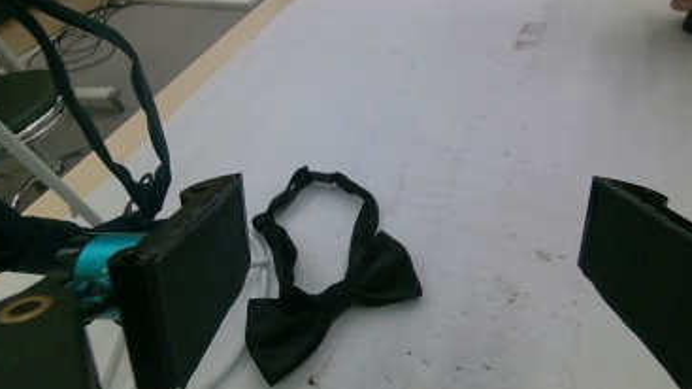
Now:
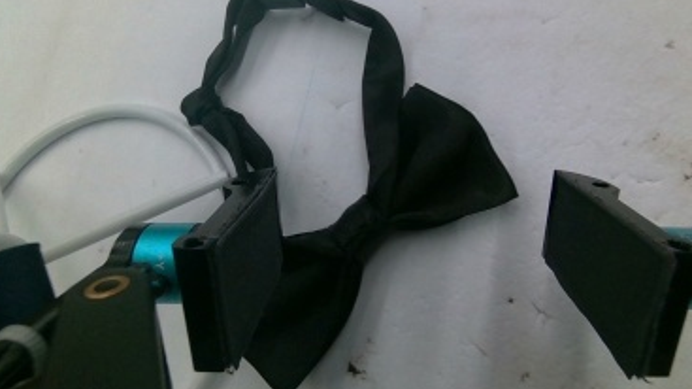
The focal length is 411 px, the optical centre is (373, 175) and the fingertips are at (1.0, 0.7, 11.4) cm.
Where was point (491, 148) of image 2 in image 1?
[413, 268]
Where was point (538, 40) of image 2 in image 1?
[449, 222]
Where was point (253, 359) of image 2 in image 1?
[256, 357]
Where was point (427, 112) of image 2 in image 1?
[383, 244]
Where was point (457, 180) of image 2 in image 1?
[392, 280]
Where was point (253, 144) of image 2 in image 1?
[288, 247]
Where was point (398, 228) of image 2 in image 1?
[356, 300]
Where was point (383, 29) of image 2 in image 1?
[371, 202]
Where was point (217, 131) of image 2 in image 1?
[269, 235]
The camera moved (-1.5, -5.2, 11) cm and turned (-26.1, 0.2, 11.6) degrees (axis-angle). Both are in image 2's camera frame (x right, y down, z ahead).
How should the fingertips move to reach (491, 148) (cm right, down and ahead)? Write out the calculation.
In image 1: (413, 268)
Lens distortion: small
Corrected for the turn = (413, 268) rotated by (26.1, -0.2, -11.6) degrees = (410, 69)
Parallax in x = 410 − 491 = -81 px
Pixels from centre = 410 − 373 = 37 px
Depth = (focal length × move right − pixels from centre × move ahead) / parallax = (411 × (-1.5) − 37 × 11) / (-81) = (-616.5 − 407) / (-81) = -1023.5 / (-81) = 12.6 cm
Right of the camera = (x − centre x) × depth / focal length = (491 − 373) × 12.6 / 411 = 3.6 cm
Down from the camera = (y − centre y) × depth / focal length = (148 − 175) × 12.6 / 411 = -0.8 cm
From the fingertips = (right, down, depth) − fingertips = (3.6, -0.8, 12.6) − (1.0, 0.7, 11.4) = (2.6, -1.5, 1.2) cm
Would closing now pinch that exact spot? no
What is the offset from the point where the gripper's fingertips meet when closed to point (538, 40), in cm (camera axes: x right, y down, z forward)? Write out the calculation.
In image 1: (449, 222)
Lens distortion: small
Corrected for the turn = (449, 222) rotated by (26.1, -0.2, -11.6) degrees = (441, 12)
Parallax in x = 441 − 538 = -97 px
Pixels from centre = 441 − 373 = 68 px
Depth = (focal length × move right − pixels from centre × move ahead) / parallax = (411 × (-1.5) − 68 × 11) / (-97) = (-616.5 − 748) / (-97) = -1364.5 / (-97) = 14.1 cm
Right of the camera = (x − centre x) × depth / focal length = (538 − 373) × 14.1 / 411 = 5.7 cm
Down from the camera = (y − centre y) × depth / focal length = (40 − 175) × 14.1 / 411 = -4.6 cm
From the fingertips = (right, down, depth) − fingertips = (5.7, -4.6, 14.1) − (1.0, 0.7, 11.4) = (4.7, -5.3, 2.7) cm
Would closing now pinch that exact spot? no
